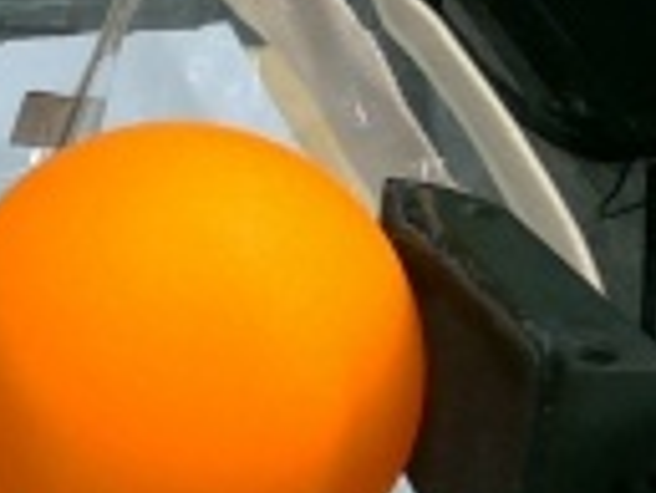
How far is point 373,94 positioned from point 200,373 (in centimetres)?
20.1

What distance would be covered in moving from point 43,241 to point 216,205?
1.4 cm

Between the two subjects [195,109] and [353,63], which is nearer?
[353,63]

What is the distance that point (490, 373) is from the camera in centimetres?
8.5

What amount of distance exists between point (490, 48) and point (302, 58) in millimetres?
1440

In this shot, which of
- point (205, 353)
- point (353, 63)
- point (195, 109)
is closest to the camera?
point (205, 353)

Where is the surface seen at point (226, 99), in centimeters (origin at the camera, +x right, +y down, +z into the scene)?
(-4.7, -6.7, 50.3)

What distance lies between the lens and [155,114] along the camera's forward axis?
0.479 m

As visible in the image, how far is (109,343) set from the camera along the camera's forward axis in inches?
3.28

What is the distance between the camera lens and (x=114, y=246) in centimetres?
8.7

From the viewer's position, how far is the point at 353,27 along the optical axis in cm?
27.9

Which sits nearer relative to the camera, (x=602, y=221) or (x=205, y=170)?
(x=205, y=170)

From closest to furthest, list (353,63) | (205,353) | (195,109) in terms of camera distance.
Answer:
(205,353), (353,63), (195,109)

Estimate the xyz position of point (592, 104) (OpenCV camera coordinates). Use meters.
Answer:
(0.357, -0.202, 1.663)

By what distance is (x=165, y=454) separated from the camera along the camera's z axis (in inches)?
3.25

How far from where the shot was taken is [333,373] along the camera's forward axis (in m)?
0.088

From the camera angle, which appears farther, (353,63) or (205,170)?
(353,63)

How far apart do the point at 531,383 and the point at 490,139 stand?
151 millimetres

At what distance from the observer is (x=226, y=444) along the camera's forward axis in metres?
0.084

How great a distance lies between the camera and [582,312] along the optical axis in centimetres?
8.6

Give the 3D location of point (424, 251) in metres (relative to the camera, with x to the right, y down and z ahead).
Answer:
(0.008, 0.000, 0.099)
